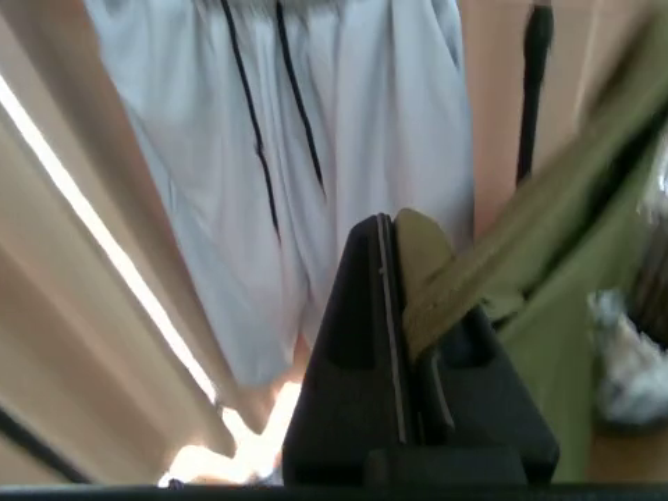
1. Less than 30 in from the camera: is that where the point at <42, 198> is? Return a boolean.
true
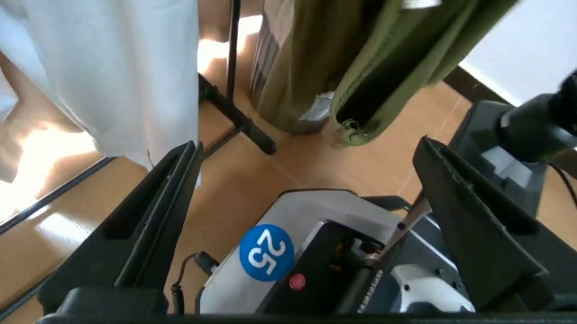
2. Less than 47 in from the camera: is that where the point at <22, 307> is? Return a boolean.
true
